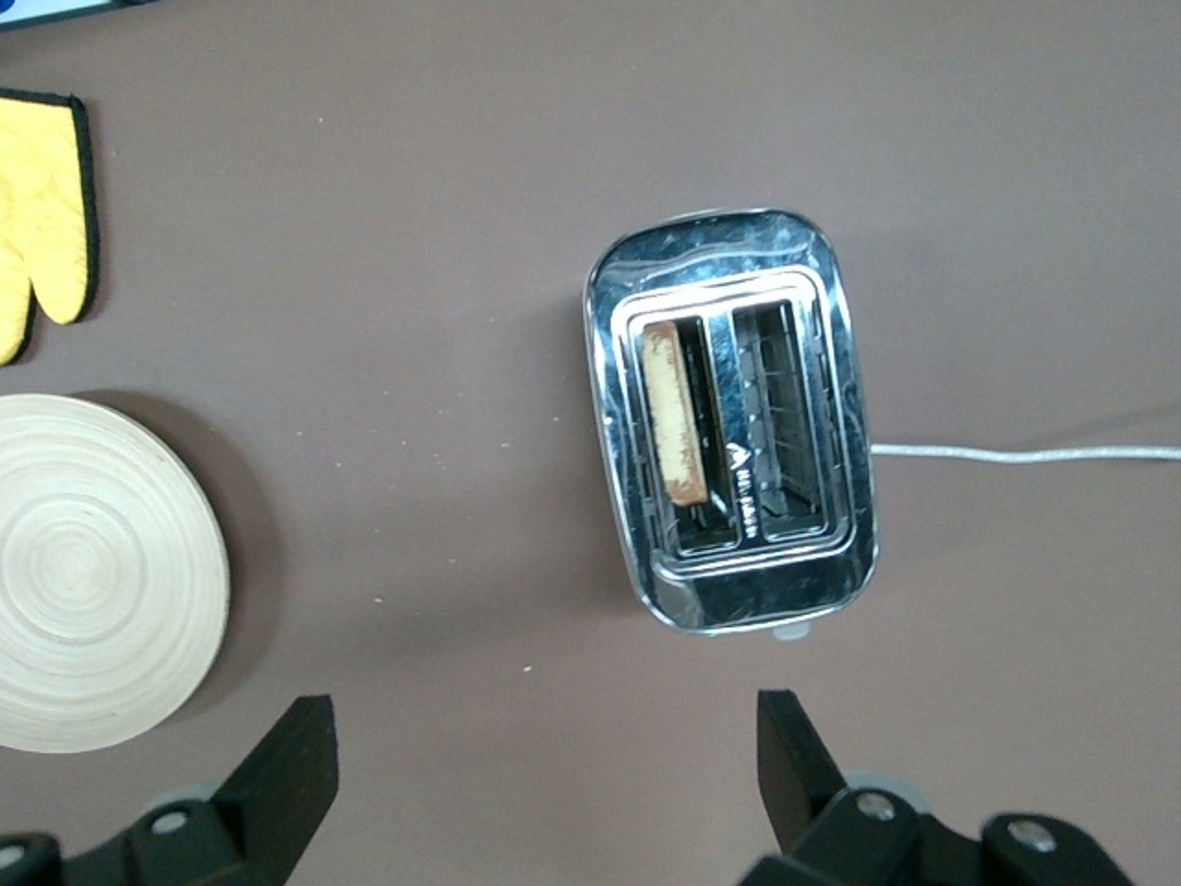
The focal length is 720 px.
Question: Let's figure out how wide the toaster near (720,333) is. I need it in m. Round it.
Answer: About 0.15 m.

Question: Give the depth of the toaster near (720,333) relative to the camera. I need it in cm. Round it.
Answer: About 41 cm.

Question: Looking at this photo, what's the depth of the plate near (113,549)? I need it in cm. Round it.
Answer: About 61 cm.

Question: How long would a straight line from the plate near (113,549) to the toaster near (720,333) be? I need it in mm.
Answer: About 544 mm.

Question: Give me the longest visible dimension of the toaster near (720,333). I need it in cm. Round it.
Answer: About 24 cm.

